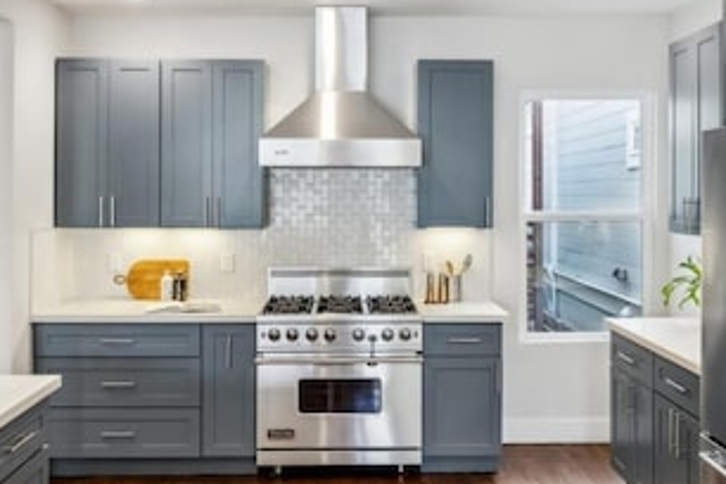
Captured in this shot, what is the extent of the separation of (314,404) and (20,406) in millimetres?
2144

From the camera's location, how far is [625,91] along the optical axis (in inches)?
200

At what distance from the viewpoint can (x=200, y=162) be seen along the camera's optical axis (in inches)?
191

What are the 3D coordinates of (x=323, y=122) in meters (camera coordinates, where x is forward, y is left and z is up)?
(4.73, 0.23, 0.71)

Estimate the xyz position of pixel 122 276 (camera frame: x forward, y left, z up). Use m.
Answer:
(5.11, 1.52, -0.21)

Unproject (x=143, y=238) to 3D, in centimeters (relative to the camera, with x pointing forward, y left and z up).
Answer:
(511, 139, 3)

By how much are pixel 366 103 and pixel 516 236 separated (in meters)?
1.28

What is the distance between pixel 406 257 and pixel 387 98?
1015 mm

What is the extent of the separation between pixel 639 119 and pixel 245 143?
8.22 feet

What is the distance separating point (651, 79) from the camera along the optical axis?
507 cm

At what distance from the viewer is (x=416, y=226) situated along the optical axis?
500 cm

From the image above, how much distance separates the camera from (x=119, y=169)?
4831 millimetres

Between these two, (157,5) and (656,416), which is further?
(157,5)

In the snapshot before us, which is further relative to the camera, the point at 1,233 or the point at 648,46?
the point at 648,46

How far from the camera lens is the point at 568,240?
17.1 ft

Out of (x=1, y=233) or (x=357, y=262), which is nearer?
(x=1, y=233)

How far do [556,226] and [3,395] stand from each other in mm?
3559

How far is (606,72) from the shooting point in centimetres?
507

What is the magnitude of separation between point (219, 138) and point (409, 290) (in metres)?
1.49

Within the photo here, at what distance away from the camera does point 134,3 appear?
476 centimetres

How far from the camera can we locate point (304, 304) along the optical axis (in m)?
4.81
